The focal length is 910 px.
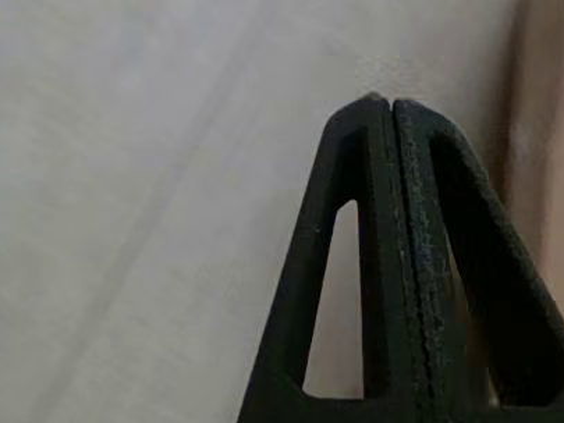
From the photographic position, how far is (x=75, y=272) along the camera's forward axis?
1.172ft

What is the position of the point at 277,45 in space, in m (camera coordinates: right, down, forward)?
(-0.002, -0.073, 0.395)

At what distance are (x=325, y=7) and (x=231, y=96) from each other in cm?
6.3

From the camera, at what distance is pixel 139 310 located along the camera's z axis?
0.37 meters

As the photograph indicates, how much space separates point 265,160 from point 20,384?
0.440 ft

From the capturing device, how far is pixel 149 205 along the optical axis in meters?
0.37

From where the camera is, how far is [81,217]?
35.9 cm

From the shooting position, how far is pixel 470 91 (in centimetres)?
43.6

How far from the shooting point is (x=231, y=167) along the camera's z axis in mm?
385

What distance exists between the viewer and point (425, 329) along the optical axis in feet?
0.30

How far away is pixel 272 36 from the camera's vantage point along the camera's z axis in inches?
15.52

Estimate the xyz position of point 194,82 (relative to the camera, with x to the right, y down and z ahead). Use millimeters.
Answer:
(-36, -54, 379)

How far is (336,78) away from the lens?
40.7cm

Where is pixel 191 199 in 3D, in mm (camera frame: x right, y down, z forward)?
(-37, -5, 377)
